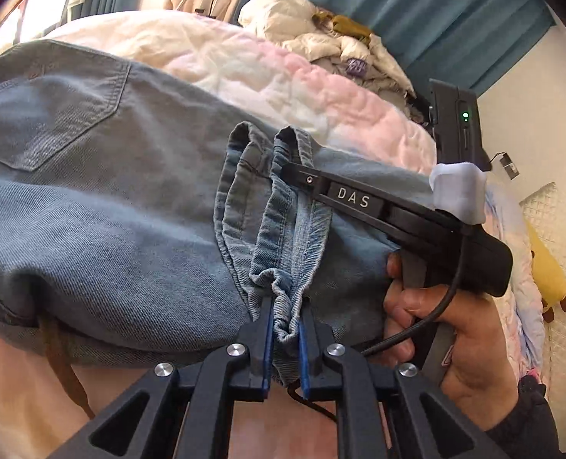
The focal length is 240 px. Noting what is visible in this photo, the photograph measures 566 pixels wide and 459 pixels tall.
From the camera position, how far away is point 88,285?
0.068 meters

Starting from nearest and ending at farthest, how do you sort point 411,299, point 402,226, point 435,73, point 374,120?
1. point 402,226
2. point 411,299
3. point 374,120
4. point 435,73

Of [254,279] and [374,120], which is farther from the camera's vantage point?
[374,120]

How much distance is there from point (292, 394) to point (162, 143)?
0.203m

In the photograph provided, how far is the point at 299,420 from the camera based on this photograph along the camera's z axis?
0.405 feet

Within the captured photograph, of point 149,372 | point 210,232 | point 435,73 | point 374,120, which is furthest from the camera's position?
point 435,73

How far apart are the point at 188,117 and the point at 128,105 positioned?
0.054 metres

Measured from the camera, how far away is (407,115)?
1049 mm

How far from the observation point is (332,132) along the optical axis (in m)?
0.327

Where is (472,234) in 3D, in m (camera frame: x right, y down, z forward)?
(0.085, 0.001, 0.081)

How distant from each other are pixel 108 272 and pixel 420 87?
1.887 meters

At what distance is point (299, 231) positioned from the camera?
0.142m

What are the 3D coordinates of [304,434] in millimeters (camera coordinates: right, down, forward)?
(16, 143, 119)

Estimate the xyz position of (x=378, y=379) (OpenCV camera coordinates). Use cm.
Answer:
(3.3, 5.0, 6.3)

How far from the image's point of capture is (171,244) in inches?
4.62

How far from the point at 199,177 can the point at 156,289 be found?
0.099 metres

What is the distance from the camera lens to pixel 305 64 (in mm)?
387

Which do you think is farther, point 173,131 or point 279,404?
point 173,131

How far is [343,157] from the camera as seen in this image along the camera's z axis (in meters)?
0.244

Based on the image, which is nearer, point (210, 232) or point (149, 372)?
point (149, 372)

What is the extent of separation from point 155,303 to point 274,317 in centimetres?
5.5

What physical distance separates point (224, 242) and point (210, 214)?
0.029 meters

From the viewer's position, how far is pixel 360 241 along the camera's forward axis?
16.3 cm
